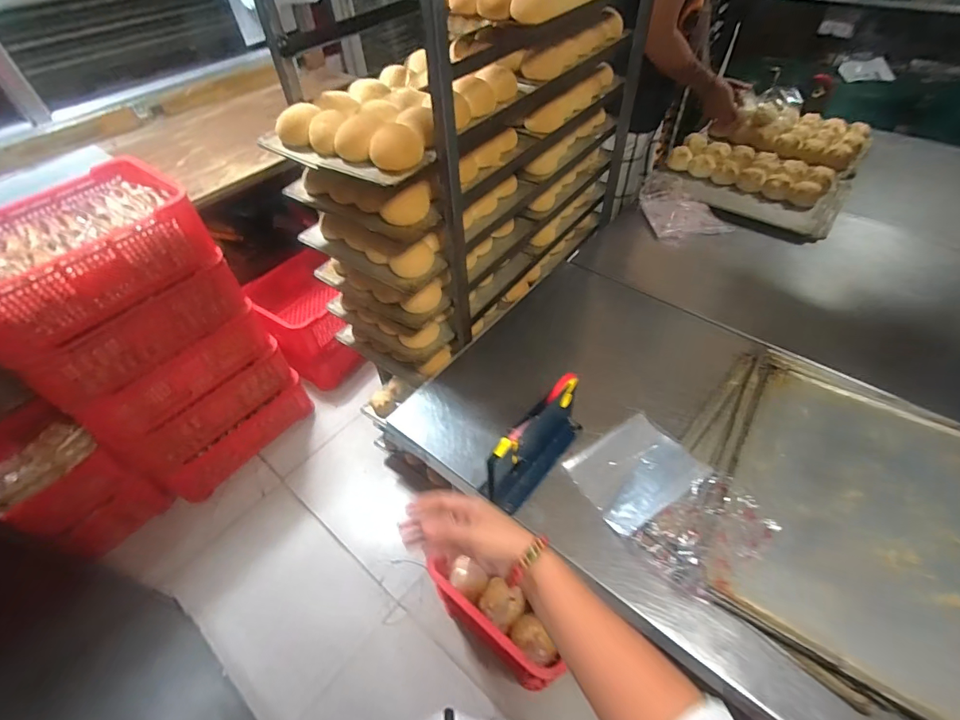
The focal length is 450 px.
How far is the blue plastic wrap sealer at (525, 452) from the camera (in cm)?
70.0
